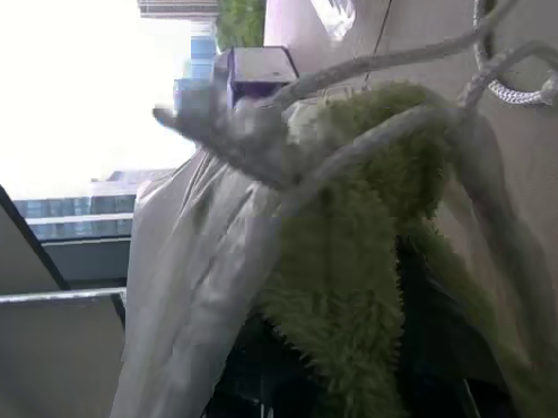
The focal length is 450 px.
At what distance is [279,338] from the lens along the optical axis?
0.208 ft

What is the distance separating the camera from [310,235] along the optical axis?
63mm

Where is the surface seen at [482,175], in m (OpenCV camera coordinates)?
(0.037, -0.006, 0.080)

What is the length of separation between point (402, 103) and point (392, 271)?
29 millimetres

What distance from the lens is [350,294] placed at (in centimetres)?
6.3

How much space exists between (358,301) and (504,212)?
4.3cm

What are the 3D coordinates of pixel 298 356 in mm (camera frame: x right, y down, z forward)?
(3, 20, 61)

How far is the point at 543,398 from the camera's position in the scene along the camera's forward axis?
92mm

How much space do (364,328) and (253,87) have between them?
0.40m

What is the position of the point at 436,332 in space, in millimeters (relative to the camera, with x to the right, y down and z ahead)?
(22, 17, 64)

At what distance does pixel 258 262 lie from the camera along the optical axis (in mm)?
62

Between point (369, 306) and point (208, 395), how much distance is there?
2.5 centimetres

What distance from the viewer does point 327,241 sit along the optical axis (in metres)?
0.06

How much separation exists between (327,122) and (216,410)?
0.04m

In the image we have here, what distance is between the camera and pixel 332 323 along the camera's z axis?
6.2 cm

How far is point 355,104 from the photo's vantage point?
7.1 centimetres

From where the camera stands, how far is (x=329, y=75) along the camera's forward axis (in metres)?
0.09

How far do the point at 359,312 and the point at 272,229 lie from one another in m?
0.02
